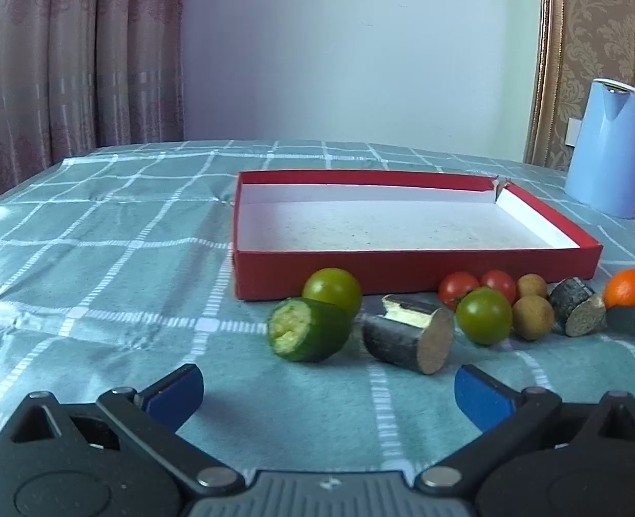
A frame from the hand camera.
Operator: closest to cam between the red box at (413, 268) and the blue kettle at (607, 147)?
Robot: the red box
Operator: How far would I have to move to get from the spot at (612, 102) to the red box at (413, 268) in a straight line in metres? No need to be exact.
Robot: 0.54 m
Operator: Could you figure out which of the spot at (542, 185) and the orange at (629, 289) is farther away?
Robot: the spot at (542, 185)
Operator: What's the camera's distance to the spot at (292, 353) in metres? No need to be exact.
Robot: 0.17 m
